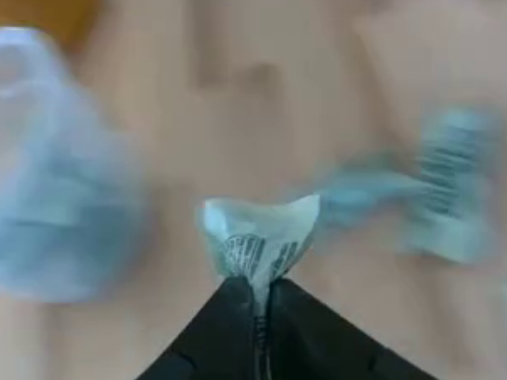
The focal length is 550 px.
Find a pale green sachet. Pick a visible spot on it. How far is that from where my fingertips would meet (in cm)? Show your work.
Where the fingertips would meet: at (260, 302), depth ≈ 11.0 cm
Pale green sachet: at (447, 221), depth ≈ 18.2 cm
Forward = object depth - fingertip depth = 18.2 - 11.0 = 7.2 cm
Right of the fingertips ≈ 6.9 cm
Down from the fingertips ≈ -1.4 cm
Distance = √(forward² + right² + down²) = √(7.2² + 6.9² + (-1.4)²) = 10.1 cm
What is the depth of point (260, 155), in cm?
23.9
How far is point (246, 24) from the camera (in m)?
0.279
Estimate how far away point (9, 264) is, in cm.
20.3
